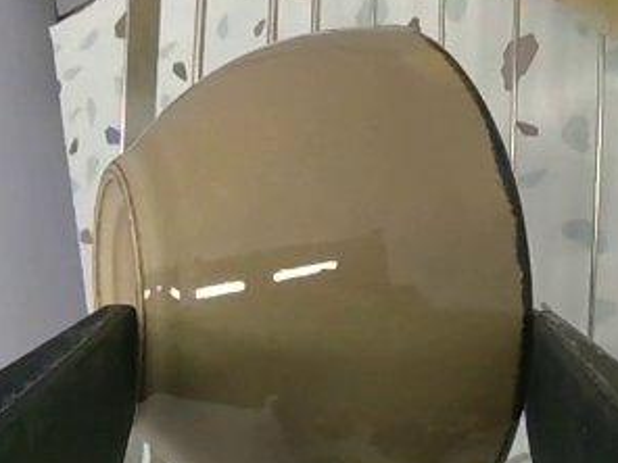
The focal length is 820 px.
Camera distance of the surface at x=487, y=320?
It's roughly 128 millimeters from the lens.
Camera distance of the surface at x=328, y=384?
It's roughly 126 millimeters from the lens.
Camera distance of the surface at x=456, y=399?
It's roughly 129 millimeters from the lens.
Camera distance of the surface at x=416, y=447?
It's roughly 130 millimeters from the lens.
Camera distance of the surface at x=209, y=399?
It's roughly 132 millimeters from the lens.
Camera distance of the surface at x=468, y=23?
It's roughly 318 millimeters from the lens.
